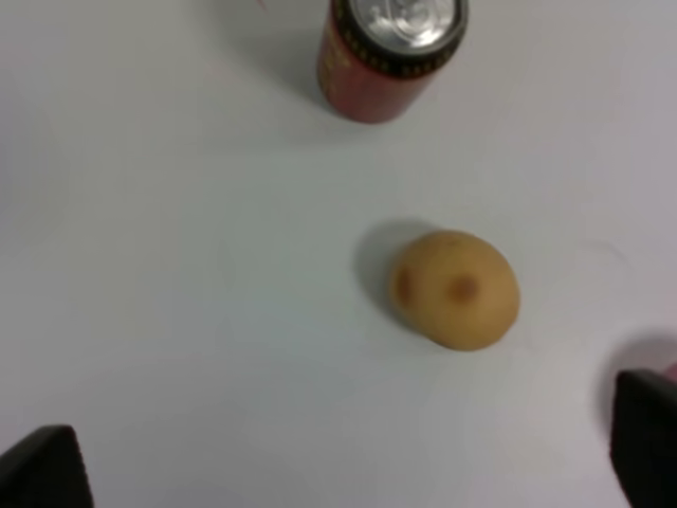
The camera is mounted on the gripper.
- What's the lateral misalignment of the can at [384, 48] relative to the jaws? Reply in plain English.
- 0.6 inches right, more or less.
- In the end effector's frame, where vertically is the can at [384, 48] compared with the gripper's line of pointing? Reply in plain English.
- Looks like 2.0 inches up.
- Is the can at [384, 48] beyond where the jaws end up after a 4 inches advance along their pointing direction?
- Yes.
